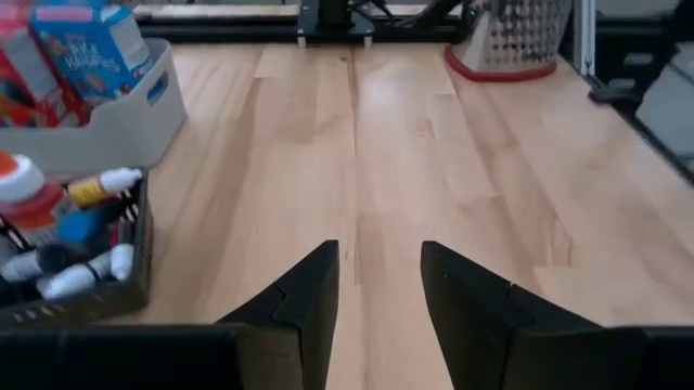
The TCP must translate sideways to align with the blue box at (x=90, y=37), by 24.1 cm to the left.
The forward distance from the fingertips along the gripper's pointing direction to the blue box at (x=90, y=37) is 24.1 cm.
